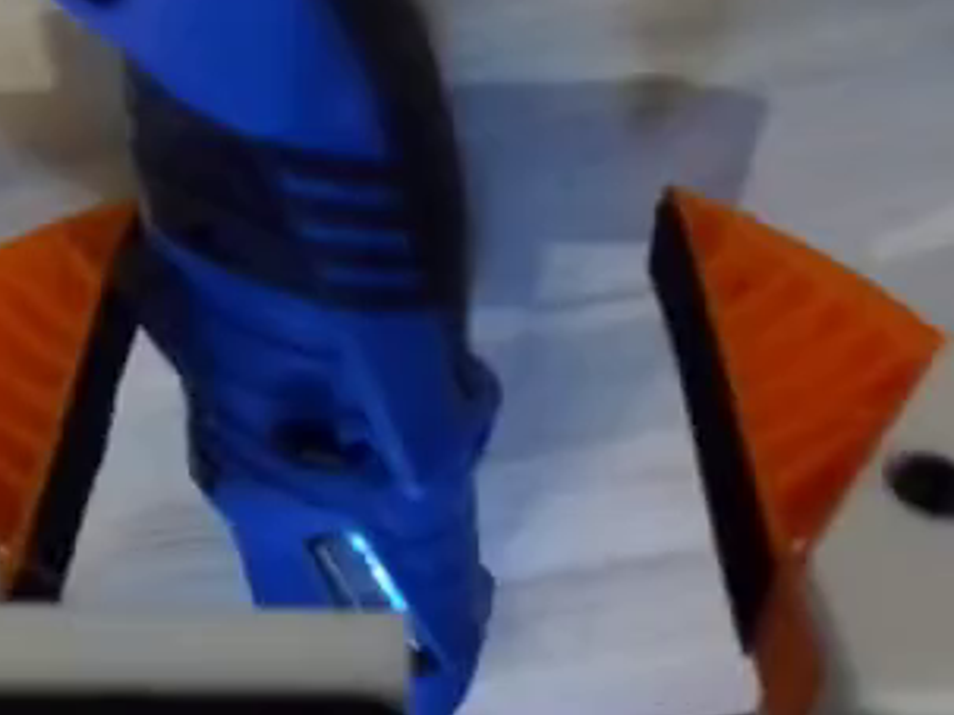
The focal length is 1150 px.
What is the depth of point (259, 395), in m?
0.195
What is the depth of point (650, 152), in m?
0.215
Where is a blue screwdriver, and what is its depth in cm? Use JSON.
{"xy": [275, 118], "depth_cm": 16.4}
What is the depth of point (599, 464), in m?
0.267
